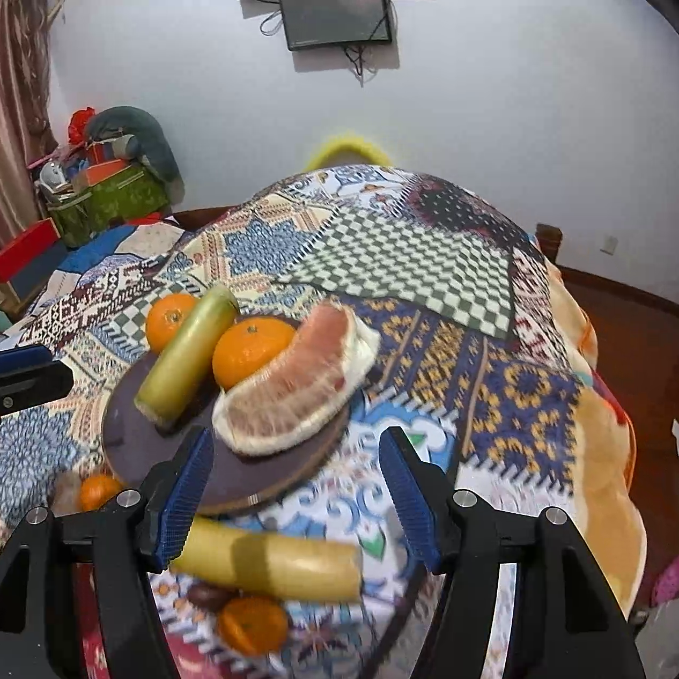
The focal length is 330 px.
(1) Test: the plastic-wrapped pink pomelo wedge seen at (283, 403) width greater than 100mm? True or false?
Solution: False
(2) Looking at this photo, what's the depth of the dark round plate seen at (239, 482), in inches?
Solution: Around 7.5in.
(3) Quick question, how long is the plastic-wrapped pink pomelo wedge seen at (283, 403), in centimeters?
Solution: I'd guess 11.8cm.
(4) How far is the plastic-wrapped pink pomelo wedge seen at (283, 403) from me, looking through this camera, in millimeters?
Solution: 200mm.
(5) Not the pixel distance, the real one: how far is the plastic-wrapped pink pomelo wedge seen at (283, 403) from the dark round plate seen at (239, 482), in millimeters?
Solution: 57mm or so.
